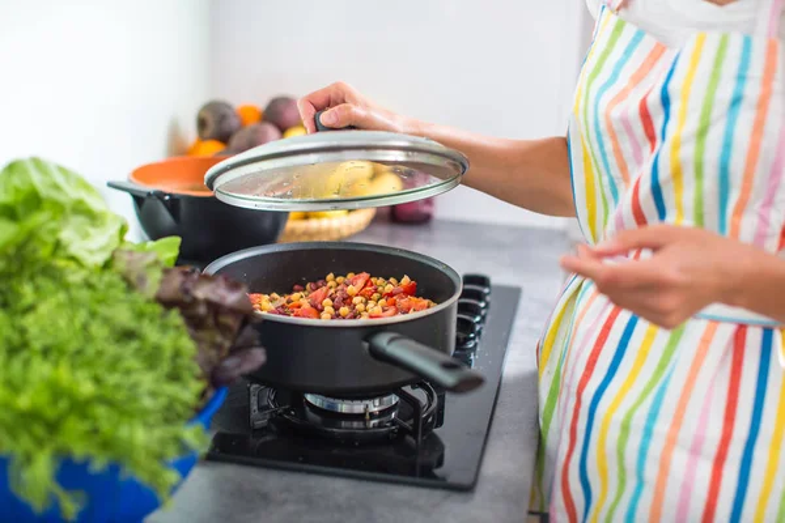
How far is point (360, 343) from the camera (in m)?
0.818
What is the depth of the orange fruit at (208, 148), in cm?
163.8
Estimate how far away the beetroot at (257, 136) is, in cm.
158.1
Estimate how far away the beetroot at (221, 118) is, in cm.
165.0
